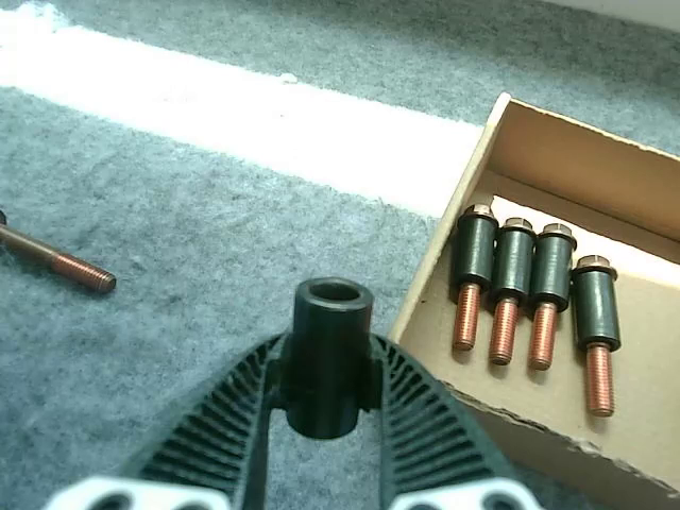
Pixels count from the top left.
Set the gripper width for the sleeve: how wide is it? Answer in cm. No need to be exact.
roughly 2cm
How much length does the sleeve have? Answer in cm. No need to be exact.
It measures roughly 4cm.
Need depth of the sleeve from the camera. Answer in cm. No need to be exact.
I'd say 11cm.
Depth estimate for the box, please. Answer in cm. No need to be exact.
25cm.
